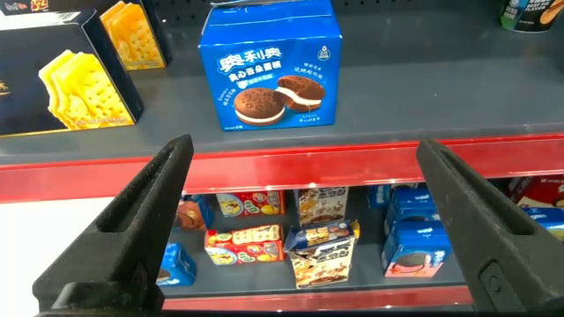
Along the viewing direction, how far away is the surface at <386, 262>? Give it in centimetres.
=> 57.0 centimeters.
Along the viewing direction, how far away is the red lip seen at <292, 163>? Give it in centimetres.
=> 28.1 centimeters.
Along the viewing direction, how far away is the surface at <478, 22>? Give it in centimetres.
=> 40.5 centimeters.
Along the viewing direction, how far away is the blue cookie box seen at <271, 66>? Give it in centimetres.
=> 23.9 centimeters.
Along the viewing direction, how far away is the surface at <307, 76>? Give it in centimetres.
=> 24.6 centimeters.
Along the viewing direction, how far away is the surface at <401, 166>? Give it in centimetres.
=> 28.0 centimeters.
